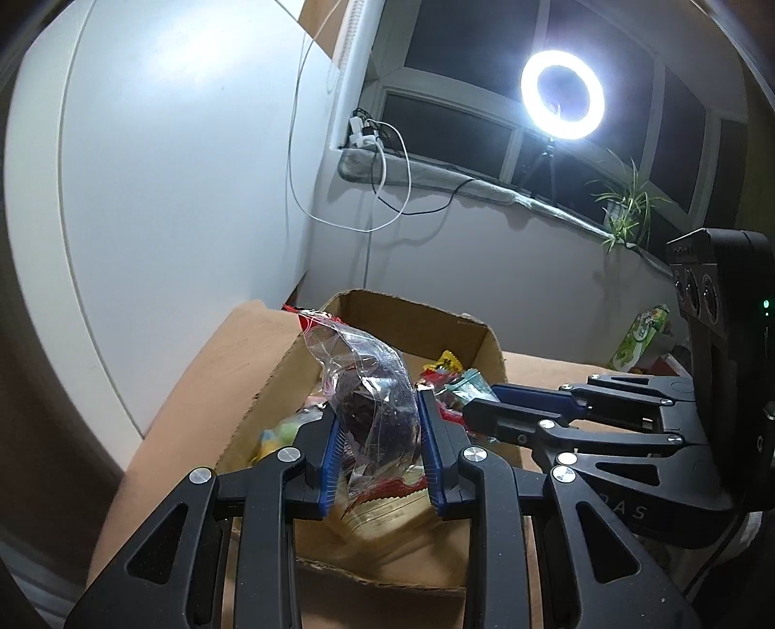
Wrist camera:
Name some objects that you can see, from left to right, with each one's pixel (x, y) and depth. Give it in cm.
1. white power adapter: [361, 136], 70.9 cm
2. cardboard box: [408, 546], 15.3 cm
3. yellow snack package: [448, 361], 31.1 cm

